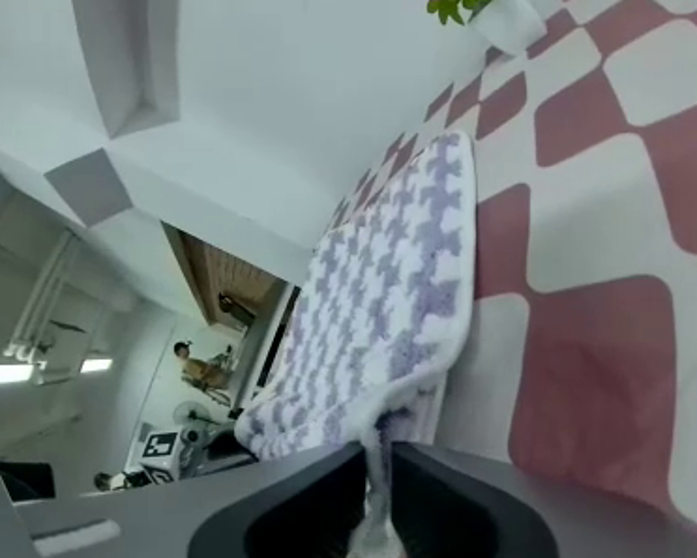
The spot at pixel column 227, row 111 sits 71 centimeters from the camera.
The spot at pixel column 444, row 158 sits 26 centimeters from the camera.
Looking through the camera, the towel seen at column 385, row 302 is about 24 centimeters away.
